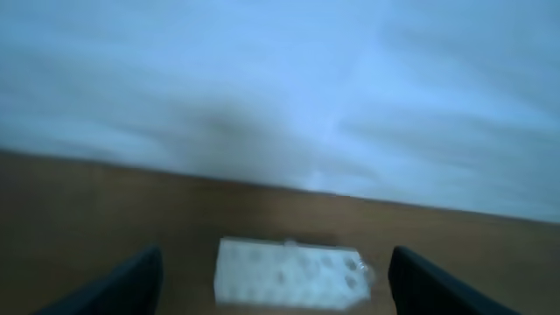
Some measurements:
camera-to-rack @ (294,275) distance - 333 mm
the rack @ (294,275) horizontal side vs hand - right
